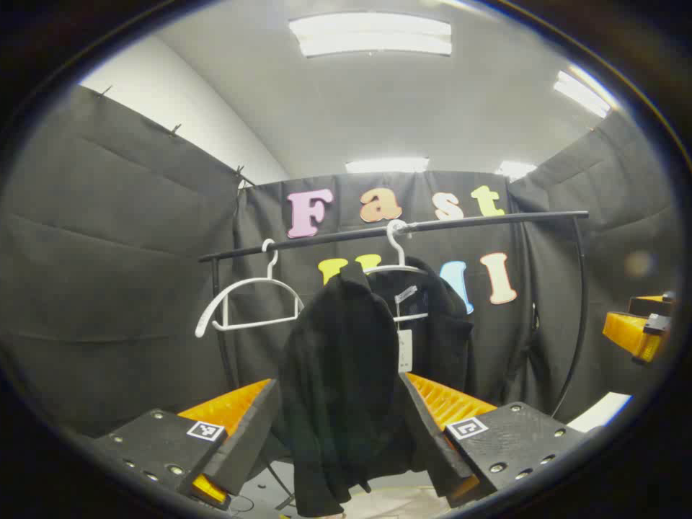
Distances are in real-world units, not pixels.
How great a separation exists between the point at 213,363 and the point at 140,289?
0.533 m

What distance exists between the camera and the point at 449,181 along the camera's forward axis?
4.570 ft

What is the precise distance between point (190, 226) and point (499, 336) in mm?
1758

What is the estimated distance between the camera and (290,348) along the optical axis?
0.299 m

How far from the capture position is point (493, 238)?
1.142 meters

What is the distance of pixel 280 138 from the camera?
2186 millimetres

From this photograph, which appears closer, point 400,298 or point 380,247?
point 400,298

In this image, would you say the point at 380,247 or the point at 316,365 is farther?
the point at 380,247

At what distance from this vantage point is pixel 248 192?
144.1 cm

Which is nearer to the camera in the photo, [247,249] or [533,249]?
[247,249]

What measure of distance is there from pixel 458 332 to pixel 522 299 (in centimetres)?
104.7

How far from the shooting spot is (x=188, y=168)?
98.1 centimetres

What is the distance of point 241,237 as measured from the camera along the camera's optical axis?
1.304 m

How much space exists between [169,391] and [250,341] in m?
0.563

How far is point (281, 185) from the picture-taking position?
1.457 metres

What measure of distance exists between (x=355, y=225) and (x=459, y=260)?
617mm

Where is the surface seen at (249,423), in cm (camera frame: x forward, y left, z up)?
(8.0, 4.8, -9.4)

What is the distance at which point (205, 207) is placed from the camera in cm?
109.5

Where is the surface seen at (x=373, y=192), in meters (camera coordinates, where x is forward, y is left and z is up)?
(1.377, -0.176, 0.477)

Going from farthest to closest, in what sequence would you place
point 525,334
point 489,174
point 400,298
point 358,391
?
point 489,174 → point 525,334 → point 400,298 → point 358,391

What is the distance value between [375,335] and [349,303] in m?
0.063

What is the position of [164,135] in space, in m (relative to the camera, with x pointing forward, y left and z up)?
(0.776, 0.968, 0.777)

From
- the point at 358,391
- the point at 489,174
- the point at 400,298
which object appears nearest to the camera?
the point at 358,391
